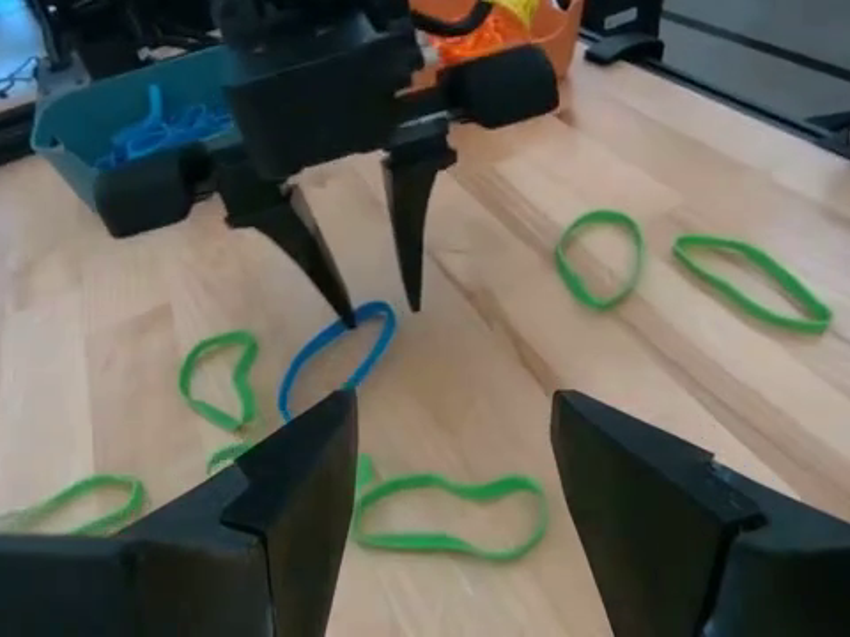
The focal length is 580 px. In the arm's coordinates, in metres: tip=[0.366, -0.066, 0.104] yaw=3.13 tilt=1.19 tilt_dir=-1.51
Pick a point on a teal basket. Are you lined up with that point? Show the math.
Teal basket: at (78, 121)
Going straight down, the gripper lands at: (501, 633)
Gap right in the image ≈ -0.268 m
Gap up in the image ≈ 0.347 m
Image right, in the arm's axes = (cos(yaw), sin(yaw)) = (cos(3.13), sin(3.13)) = (-1.000, 0.012)
Image up, in the arm's axes = (-sin(yaw), cos(yaw)) = (-0.012, -1.000)
Move = gap right * image right + gap up * image up = -0.268 * (-1.000, 0.012) + 0.347 * (-0.012, -1.000) = (0.264, -0.350) m
Target = tip + move = (0.366, -0.066) + (0.264, -0.350) = (0.630, -0.416) m
Length of the move = sqrt(0.264^2 + (-0.350)^2) = 0.438 m
Lined up (within 0.02 m)? 0.438 >= 0.02, so no
